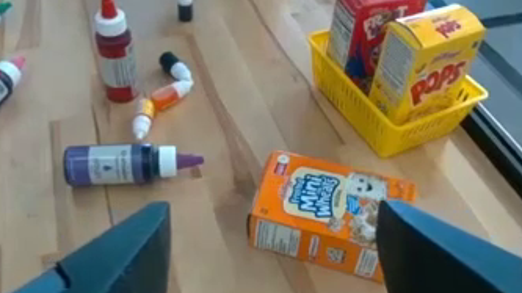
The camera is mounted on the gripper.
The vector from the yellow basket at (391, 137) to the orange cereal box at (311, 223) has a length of 13.0 centimeters.
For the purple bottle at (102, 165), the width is 3.2 centimeters.
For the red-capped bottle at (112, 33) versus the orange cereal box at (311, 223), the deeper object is the red-capped bottle.
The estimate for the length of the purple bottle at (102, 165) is 11.8 centimeters.
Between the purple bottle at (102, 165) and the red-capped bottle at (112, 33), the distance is 12.6 centimeters.
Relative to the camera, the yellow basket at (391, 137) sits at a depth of 46.0 centimeters.
